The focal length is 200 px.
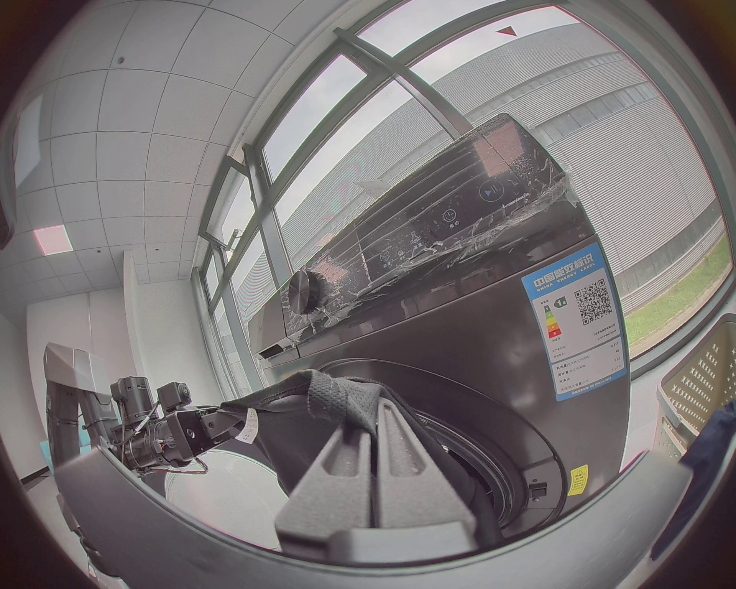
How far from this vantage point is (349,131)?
1.060 m

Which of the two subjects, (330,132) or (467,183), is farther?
(330,132)

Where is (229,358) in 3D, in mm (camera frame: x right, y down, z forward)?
(-2340, 1084, 2788)

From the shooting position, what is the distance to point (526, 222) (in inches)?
4.39

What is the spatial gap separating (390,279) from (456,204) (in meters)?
0.083

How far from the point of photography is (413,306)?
176mm

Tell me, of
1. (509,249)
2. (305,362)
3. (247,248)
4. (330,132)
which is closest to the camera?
(509,249)

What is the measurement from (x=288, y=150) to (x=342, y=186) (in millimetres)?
833

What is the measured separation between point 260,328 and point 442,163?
409 mm

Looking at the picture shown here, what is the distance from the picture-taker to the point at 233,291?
234.4cm

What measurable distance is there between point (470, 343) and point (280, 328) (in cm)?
28.1

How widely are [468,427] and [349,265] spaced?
21.3 centimetres

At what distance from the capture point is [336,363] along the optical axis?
0.832 feet

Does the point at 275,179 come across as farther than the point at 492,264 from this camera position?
Yes

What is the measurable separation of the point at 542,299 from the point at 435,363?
105 millimetres

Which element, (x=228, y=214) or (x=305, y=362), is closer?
(x=305, y=362)

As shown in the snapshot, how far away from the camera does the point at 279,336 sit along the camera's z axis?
312 millimetres

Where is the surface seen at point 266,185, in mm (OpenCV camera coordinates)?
(-973, -1015, 1595)

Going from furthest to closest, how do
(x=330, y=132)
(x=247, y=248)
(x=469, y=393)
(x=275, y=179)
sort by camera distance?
(x=247, y=248) > (x=275, y=179) > (x=330, y=132) > (x=469, y=393)

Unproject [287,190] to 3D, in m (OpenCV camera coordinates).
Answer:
(-0.679, -0.846, 1.461)

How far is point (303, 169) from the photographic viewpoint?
4.374 ft

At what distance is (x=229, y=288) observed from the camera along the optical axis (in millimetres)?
2354

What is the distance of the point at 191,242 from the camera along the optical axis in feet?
8.212
